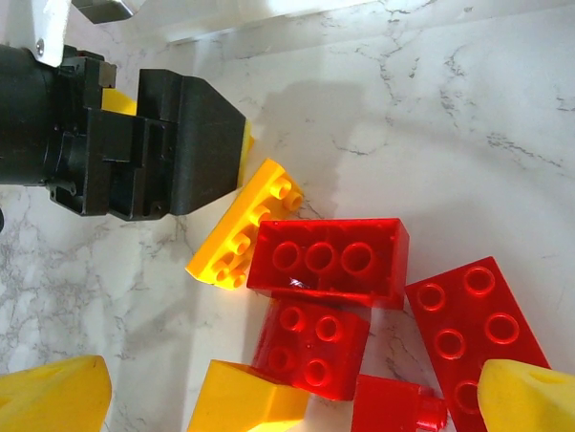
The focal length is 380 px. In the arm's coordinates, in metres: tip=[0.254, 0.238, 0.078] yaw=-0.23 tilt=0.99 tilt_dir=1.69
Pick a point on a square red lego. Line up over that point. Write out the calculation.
Square red lego: at (309, 349)
Going straight down, the gripper lands at: (343, 388)
Error right in the image ~ -0.017 m
Error up in the image ~ 0.015 m
Image right, in the arm's axes = (cos(yaw), sin(yaw)) = (cos(-0.23), sin(-0.23)) = (0.974, -0.228)
Image up, in the arm's axes = (-sin(yaw), cos(yaw)) = (0.228, 0.974)
Move = error right * image right + error up * image up = -0.017 * (0.974, -0.228) + 0.015 * (0.228, 0.974) = (-0.013, 0.018) m
New position = tip + move = (0.254, 0.238) + (-0.013, 0.018) = (0.241, 0.256) m
Length of the move = sqrt((-0.013)**2 + 0.018**2) = 0.022 m
Already lined up (within 0.02 m)? 0.022 >= 0.02, so no
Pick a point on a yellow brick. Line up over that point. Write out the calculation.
Yellow brick: at (242, 410)
Going straight down, the gripper lands at: (343, 388)
Error right in the image ~ -0.039 m
Error up in the image ~ -0.006 m
Image right, in the arm's axes = (cos(yaw), sin(yaw)) = (cos(-0.23), sin(-0.23)) = (0.974, -0.228)
Image up, in the arm's axes = (-sin(yaw), cos(yaw)) = (0.228, 0.974)
Move = error right * image right + error up * image up = -0.039 * (0.974, -0.228) + (-0.006) * (0.228, 0.974) = (-0.039, 0.003) m
New position = tip + move = (0.254, 0.238) + (-0.039, 0.003) = (0.215, 0.241) m
Length of the move = sqrt((-0.039)**2 + 0.003**2) = 0.039 m
Already lined up (within 0.02 m)? 0.039 >= 0.02, so no
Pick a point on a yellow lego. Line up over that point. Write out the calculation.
Yellow lego: at (271, 195)
Going straight down, the gripper lands at: (343, 388)
Error right in the image ~ -0.032 m
Error up in the image ~ 0.085 m
Image right, in the arm's axes = (cos(yaw), sin(yaw)) = (cos(-0.23), sin(-0.23)) = (0.974, -0.228)
Image up, in the arm's axes = (-sin(yaw), cos(yaw)) = (0.228, 0.974)
Move = error right * image right + error up * image up = -0.032 * (0.974, -0.228) + 0.085 * (0.228, 0.974) = (-0.012, 0.090) m
New position = tip + move = (0.254, 0.238) + (-0.012, 0.090) = (0.242, 0.328) m
Length of the move = sqrt((-0.012)**2 + 0.090**2) = 0.091 m
Already lined up (within 0.02 m)? 0.091 >= 0.02, so no
